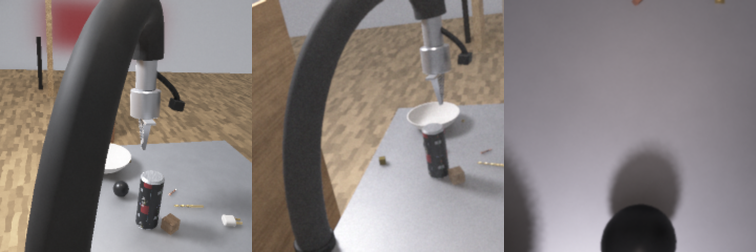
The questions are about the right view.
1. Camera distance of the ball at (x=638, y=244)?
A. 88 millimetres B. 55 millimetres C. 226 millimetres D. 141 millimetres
C.
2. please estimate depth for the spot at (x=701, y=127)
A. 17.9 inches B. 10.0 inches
B.
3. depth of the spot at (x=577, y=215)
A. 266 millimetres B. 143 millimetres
A.
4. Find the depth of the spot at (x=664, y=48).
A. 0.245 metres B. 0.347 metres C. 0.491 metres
A.
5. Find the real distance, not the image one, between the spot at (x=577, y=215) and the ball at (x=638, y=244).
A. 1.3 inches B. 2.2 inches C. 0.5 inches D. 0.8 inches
B.
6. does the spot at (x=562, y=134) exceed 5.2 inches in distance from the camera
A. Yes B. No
A.
